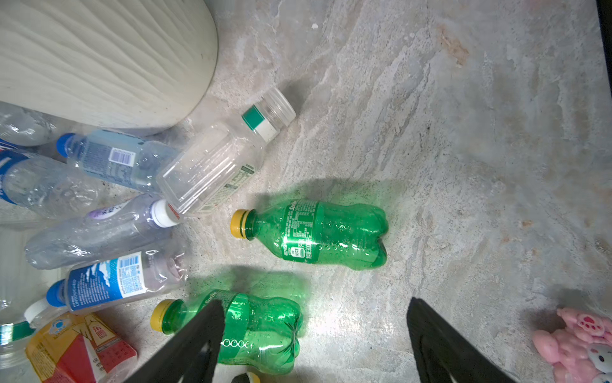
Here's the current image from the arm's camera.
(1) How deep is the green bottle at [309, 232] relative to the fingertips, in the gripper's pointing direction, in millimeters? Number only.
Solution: 99
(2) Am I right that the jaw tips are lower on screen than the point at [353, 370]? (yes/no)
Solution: no
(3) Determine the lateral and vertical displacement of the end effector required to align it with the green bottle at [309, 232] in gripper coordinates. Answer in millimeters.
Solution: 3 to the left, then 36 down
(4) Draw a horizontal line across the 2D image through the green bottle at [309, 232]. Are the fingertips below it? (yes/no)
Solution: yes
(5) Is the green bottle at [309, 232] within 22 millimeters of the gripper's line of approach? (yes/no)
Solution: no
